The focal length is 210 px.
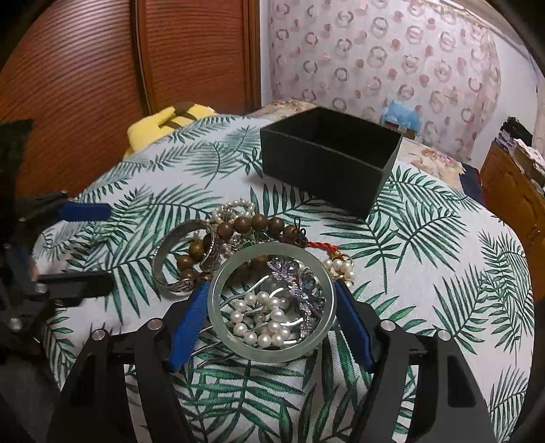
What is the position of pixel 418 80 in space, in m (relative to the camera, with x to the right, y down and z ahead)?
(1.298, -1.326, 1.146)

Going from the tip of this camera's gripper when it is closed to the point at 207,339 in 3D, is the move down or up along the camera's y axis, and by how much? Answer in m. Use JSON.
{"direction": "down", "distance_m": 0.036}

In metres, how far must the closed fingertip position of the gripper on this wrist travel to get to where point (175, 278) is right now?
0.080

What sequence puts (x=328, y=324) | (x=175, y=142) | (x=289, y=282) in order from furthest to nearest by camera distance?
1. (x=175, y=142)
2. (x=289, y=282)
3. (x=328, y=324)

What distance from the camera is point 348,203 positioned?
185mm

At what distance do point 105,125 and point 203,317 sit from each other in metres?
0.897

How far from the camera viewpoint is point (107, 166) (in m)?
0.645

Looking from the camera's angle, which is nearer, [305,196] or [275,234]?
[275,234]

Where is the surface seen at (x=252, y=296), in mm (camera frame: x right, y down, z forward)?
(-11, 39, 118)

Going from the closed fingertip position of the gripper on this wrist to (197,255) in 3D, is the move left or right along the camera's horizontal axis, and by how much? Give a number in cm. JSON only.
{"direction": "left", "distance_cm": 5.8}

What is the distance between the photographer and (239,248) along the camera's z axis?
157 mm

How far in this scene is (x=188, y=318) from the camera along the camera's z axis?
0.268 feet

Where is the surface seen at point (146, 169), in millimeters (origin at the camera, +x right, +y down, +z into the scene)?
(-189, -92, 268)

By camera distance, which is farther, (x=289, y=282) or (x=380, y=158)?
(x=380, y=158)

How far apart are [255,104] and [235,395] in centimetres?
155.4

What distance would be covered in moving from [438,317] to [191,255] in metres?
0.204

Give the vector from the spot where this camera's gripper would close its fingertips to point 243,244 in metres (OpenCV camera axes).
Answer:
(-0.023, -0.025, 0.029)

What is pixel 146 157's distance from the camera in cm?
29.4

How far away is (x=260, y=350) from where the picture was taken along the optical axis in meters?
0.089

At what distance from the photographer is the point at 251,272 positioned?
0.138 m

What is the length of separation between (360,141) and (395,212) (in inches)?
4.61

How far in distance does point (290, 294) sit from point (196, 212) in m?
0.128

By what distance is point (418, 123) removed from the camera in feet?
4.450

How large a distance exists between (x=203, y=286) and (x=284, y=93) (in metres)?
2.382

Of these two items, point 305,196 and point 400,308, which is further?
point 305,196

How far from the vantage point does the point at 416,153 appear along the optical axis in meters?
0.923

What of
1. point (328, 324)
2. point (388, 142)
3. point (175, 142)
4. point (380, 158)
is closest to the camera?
point (328, 324)
